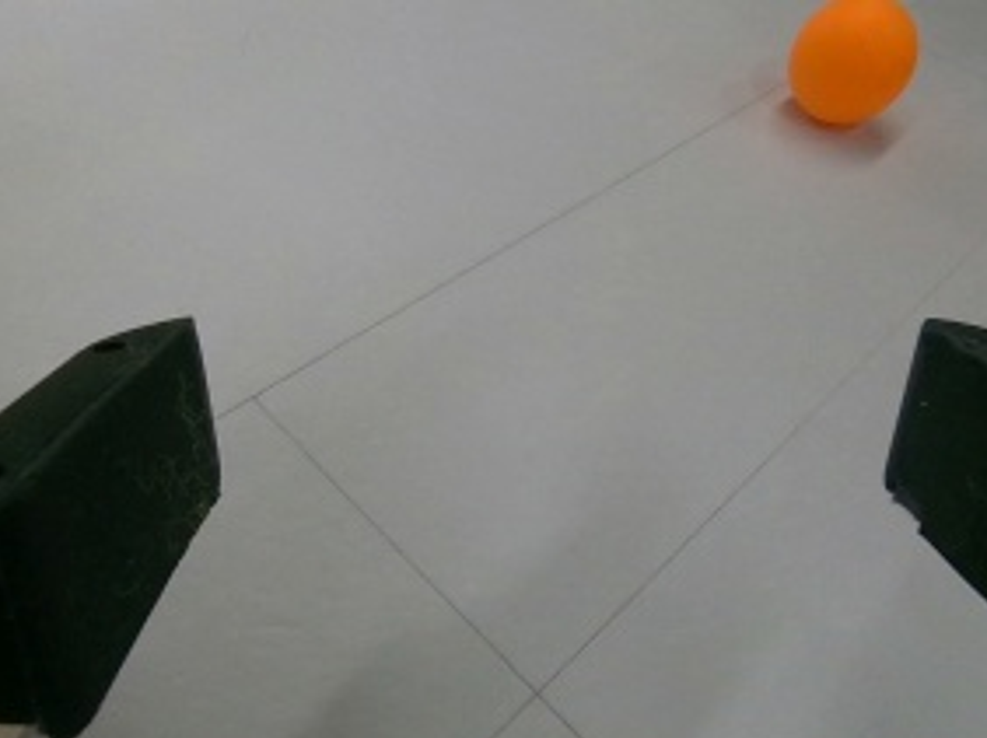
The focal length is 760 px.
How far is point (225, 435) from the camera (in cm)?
16.8
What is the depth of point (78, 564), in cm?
6.9
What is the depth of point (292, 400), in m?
0.175
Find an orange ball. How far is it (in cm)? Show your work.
Location: (852, 64)
Edges: (789, 62), (915, 62)
Span in the image = 915 - 789 = 126 px
Physical span ≈ 3.9 cm
Depth = focal length × physical span / span in the image = 760 × 3.9 / 126 = 23.5 cm
